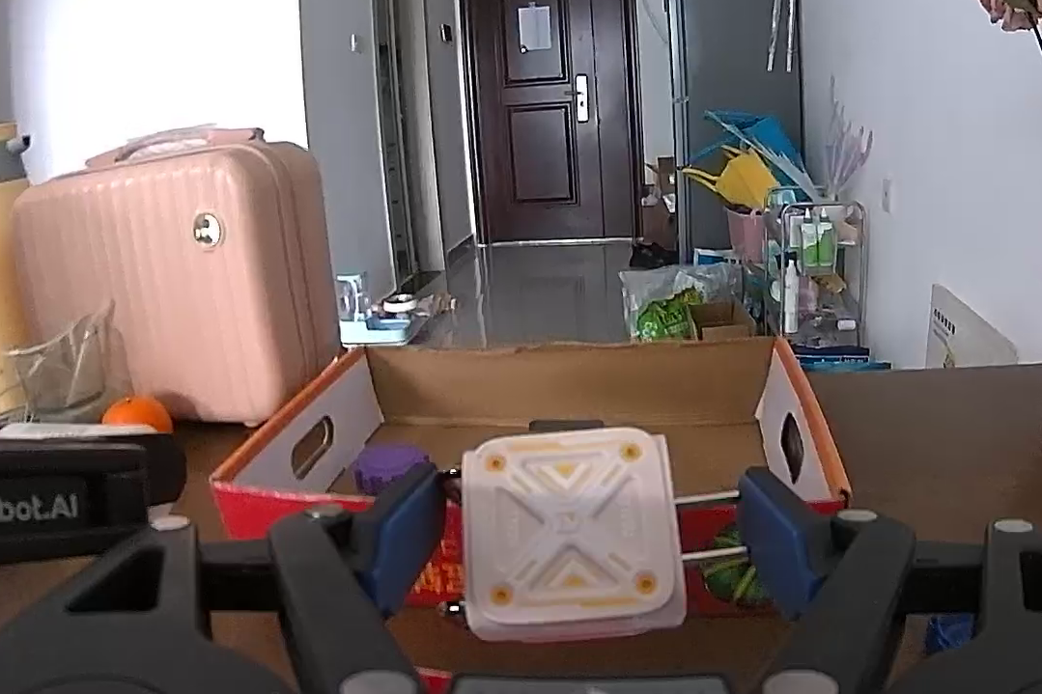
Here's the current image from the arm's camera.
Question: Looking at the white square block, how wide is it?
Answer: 1.5 inches, roughly.

Question: Along the viewing direction, how far away is the white square block?
Answer: The camera is 4.8 inches from the white square block.

